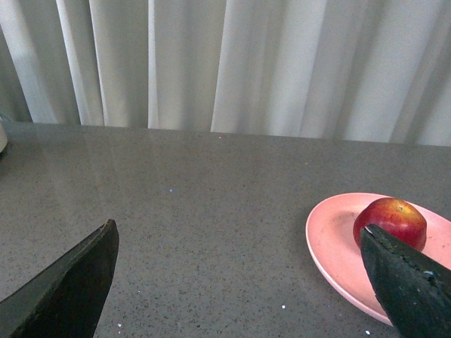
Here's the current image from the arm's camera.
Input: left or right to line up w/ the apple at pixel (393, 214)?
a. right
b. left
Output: a.
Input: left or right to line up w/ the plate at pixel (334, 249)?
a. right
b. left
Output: a.
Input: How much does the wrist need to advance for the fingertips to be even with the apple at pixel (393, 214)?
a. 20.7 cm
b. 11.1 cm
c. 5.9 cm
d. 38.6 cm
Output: a.
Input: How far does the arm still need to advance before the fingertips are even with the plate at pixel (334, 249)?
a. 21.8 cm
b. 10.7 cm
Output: a.
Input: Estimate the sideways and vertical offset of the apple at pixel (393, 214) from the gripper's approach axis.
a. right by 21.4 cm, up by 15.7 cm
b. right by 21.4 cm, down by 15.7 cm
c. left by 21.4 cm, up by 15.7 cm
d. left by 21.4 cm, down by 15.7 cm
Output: b.
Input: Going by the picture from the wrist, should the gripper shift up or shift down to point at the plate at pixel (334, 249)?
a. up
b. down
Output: b.
